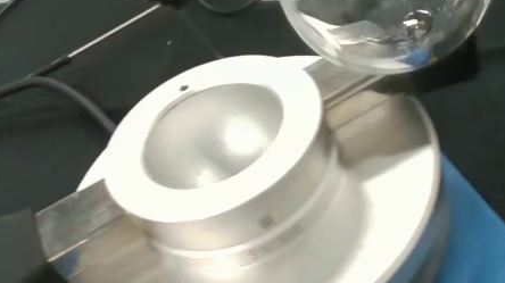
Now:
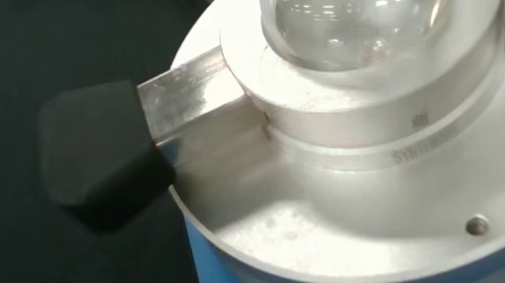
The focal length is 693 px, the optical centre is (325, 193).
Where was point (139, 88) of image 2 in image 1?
[37, 215]
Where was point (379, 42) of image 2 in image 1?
[228, 162]
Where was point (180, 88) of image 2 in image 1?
[71, 212]
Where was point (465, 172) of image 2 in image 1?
[310, 262]
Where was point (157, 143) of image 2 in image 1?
[49, 259]
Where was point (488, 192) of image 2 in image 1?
[328, 276]
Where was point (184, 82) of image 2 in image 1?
[75, 207]
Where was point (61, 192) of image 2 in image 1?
out of view
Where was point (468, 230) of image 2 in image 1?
out of view
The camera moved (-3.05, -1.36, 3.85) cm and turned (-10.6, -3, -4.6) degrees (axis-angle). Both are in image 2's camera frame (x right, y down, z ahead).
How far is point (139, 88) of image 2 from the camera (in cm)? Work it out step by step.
Match in image 1: (37, 215)
Lens distortion: small
Without the rotation = (37, 215) rotated by (10.6, 3, 4.6) degrees = (79, 65)
Disparity in x = 79 - 139 = -60 px
Pixels from centre = 79 - 325 = -246 px
Depth = (focal length · move right - pixels from centre · move ahead) / disparity = (693 · (-3.05) - (-246) · 3.85) / (-60) = (-2113.65 - (-947.1)) / (-60) = -1166.55 / (-60) = 19.4 cm
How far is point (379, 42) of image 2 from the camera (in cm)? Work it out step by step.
Match in image 1: (228, 162)
Lens distortion: small
Without the rotation = (228, 162) rotated by (10.6, 3, 4.6) degrees = (271, 25)
Disparity in x = 271 - 379 = -108 px
Pixels from centre = 271 - 325 = -54 px
Depth = (focal length · move right - pixels from centre · move ahead) / disparity = (693 · (-3.05) - (-54) · 3.85) / (-108) = (-2113.65 - (-207.9)) / (-108) = -1905.75 / (-108) = 17.6 cm
